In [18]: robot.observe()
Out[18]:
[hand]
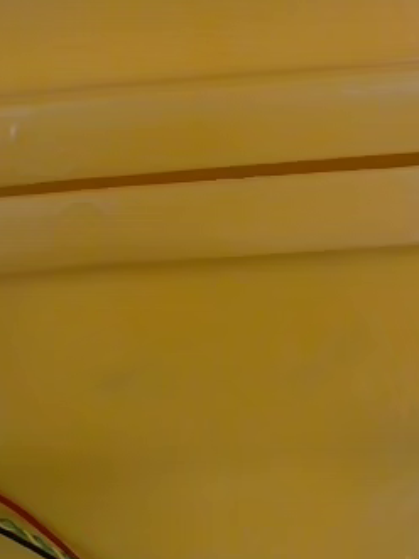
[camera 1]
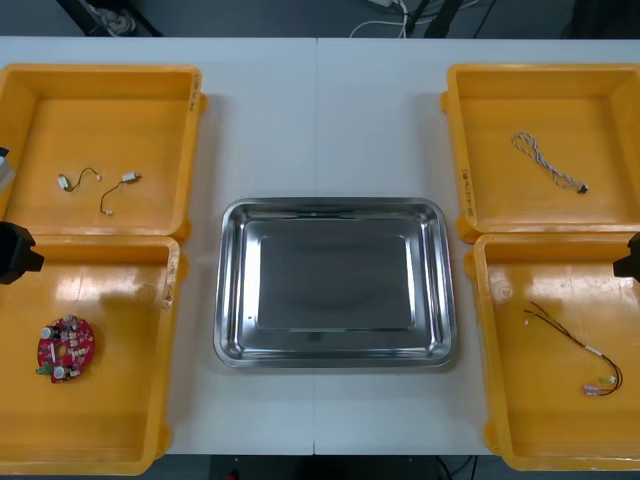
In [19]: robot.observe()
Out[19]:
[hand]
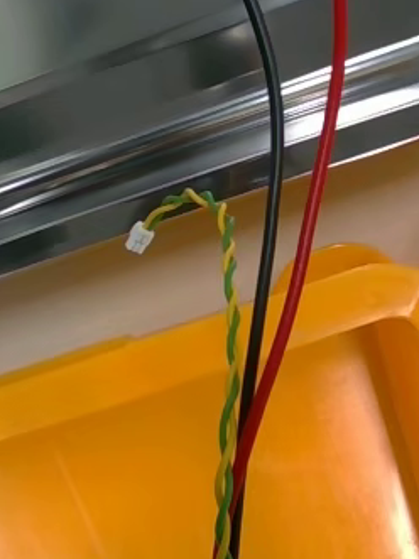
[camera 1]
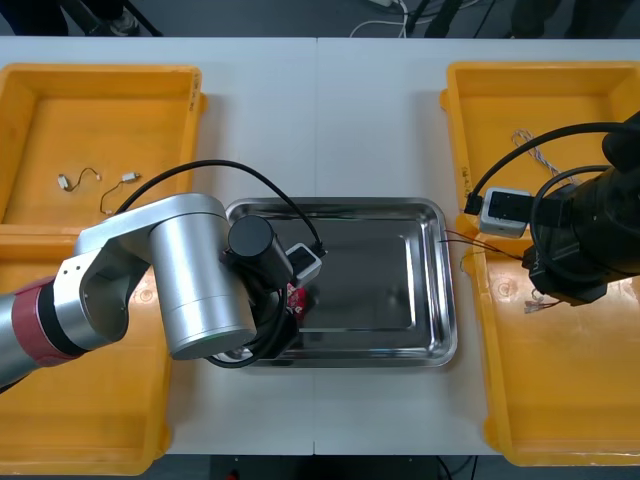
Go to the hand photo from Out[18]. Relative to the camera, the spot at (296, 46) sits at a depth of 184 millimetres.
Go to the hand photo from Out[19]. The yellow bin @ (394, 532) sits 269 millimetres from the camera.
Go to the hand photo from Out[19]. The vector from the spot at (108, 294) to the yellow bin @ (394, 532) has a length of 152 millimetres.
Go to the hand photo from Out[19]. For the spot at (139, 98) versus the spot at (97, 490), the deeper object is the spot at (97, 490).
